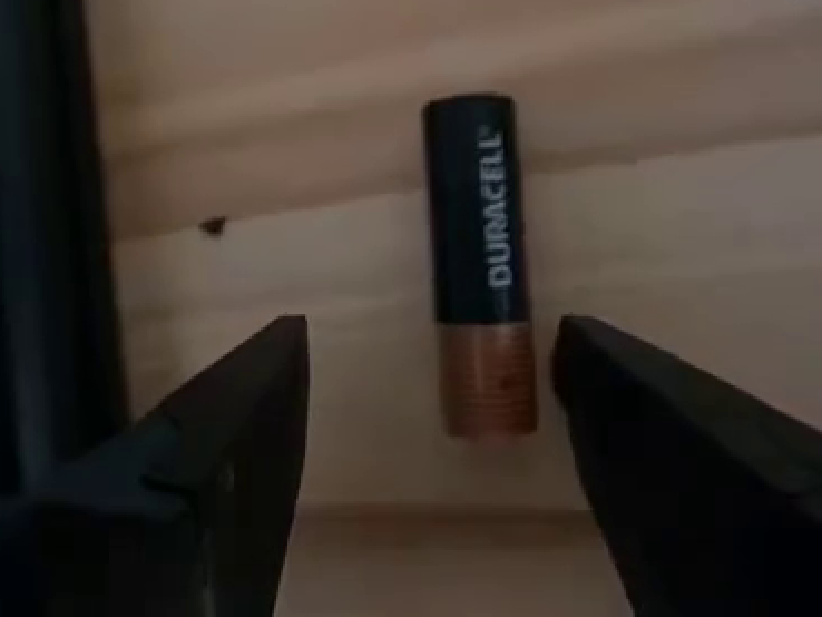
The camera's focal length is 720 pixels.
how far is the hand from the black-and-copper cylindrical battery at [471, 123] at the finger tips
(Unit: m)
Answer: I'd put it at 0.034 metres.
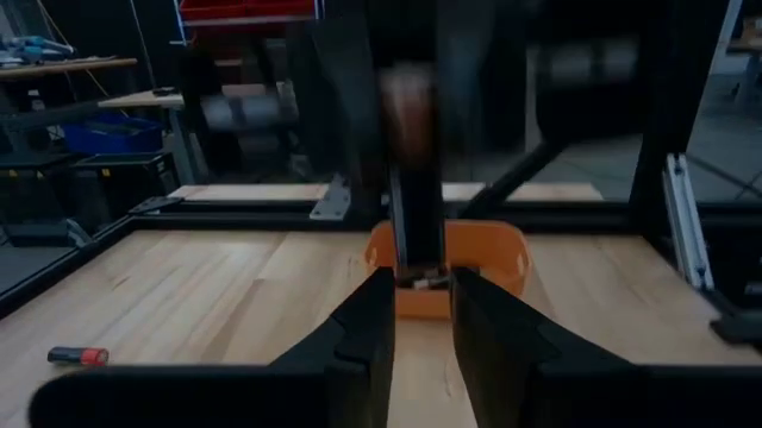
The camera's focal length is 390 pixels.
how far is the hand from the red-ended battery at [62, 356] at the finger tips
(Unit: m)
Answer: I'd put it at 0.388 metres.
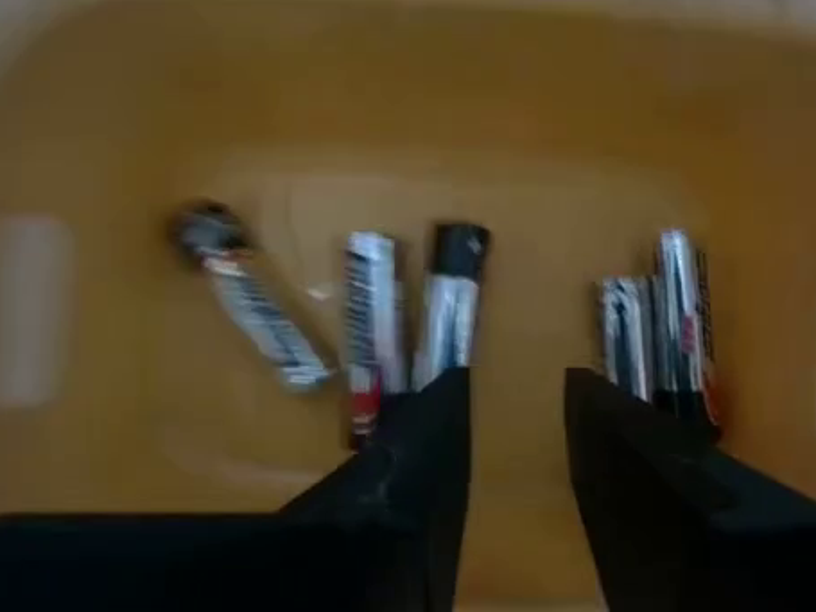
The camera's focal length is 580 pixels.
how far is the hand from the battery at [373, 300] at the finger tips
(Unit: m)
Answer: I'd put it at 0.042 metres.
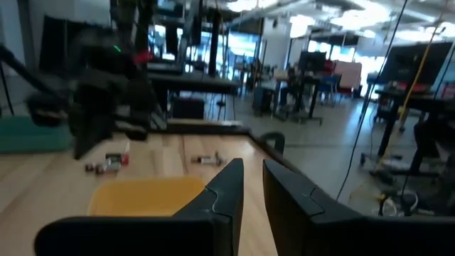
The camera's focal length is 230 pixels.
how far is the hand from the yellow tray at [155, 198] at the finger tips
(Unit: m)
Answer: I'd put it at 0.306 metres.
